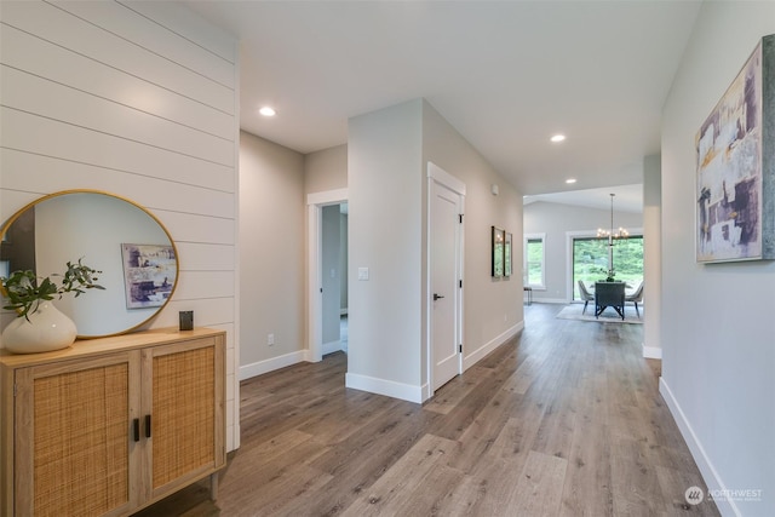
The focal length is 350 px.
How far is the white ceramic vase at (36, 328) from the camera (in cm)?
133.8
